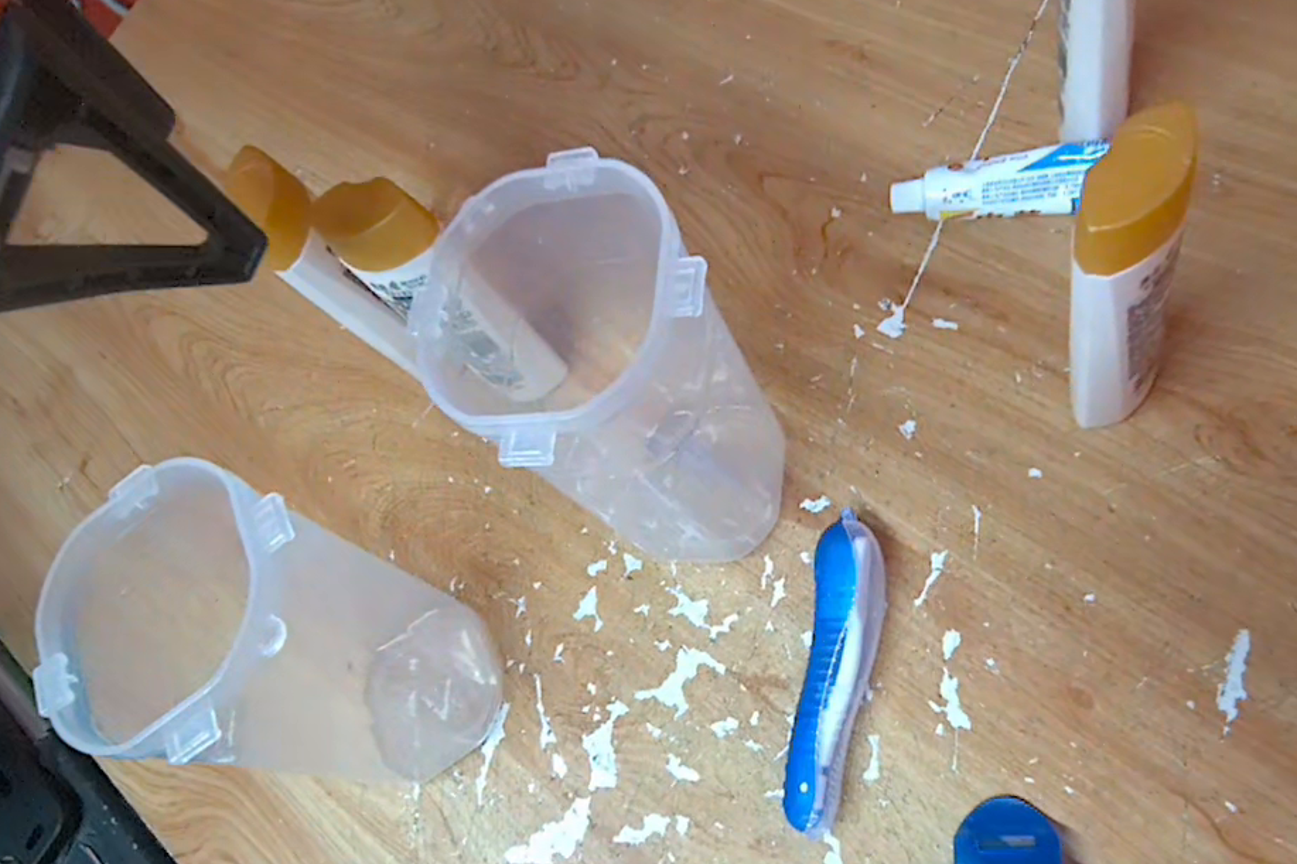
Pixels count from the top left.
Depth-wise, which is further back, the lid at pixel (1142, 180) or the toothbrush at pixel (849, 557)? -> The toothbrush.
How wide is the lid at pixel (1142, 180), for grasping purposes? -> 1.0 in.
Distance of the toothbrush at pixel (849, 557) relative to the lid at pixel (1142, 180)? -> 6.0 in.
